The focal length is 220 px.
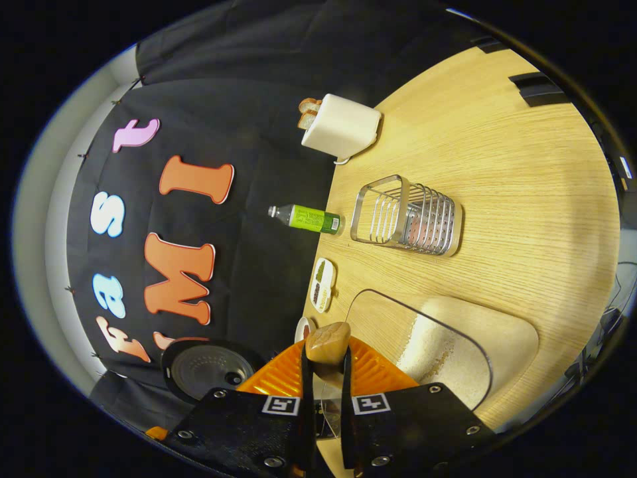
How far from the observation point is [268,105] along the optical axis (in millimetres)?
693

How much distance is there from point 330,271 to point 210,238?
0.458m

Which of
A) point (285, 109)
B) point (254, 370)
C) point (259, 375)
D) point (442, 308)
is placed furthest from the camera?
point (285, 109)

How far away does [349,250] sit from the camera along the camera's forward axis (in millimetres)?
541

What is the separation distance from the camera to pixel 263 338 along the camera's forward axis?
803mm

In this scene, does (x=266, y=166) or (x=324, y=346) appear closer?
(x=324, y=346)

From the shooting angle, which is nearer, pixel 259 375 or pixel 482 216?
pixel 259 375

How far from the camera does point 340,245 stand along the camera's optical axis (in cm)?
60.1

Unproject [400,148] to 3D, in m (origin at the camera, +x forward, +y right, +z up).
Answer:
(0.368, 0.163, 0.208)

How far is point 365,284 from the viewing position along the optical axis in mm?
419

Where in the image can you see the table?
(527,166)

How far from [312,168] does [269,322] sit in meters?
0.727

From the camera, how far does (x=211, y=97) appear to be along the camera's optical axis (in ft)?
2.029

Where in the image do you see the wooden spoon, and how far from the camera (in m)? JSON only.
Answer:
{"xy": [328, 343], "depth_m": 0.100}

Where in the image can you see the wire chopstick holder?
[408,216]

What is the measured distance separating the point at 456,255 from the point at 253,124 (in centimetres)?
83.0

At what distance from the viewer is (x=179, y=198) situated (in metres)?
0.654

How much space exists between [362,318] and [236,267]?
21.07 inches

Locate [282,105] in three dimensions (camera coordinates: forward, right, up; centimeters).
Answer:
(70.7, -15.3, 62.5)

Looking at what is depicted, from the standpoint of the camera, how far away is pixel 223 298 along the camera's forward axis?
0.738 m
